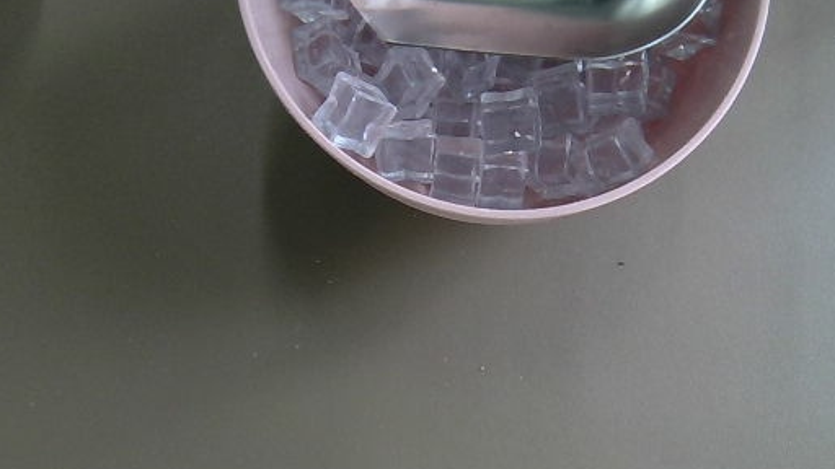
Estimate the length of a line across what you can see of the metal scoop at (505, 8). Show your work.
Real size ≈ 13.0 cm
Edge pixels: (357, 8), (698, 8)
Size in the image = 698 - 357 = 341 px
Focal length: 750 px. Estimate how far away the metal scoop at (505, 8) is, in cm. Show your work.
Depth = focal length · real size / size in the image = 750 · 13.0 / 341 = 28.6 cm
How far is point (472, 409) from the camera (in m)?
0.356
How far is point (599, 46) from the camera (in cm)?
28.9
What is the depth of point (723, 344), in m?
0.365
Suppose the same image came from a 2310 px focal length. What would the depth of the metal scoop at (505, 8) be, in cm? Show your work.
Depth = focal length · real size / size in the image = 2310 · 13.0 / 341 = 88.1 cm
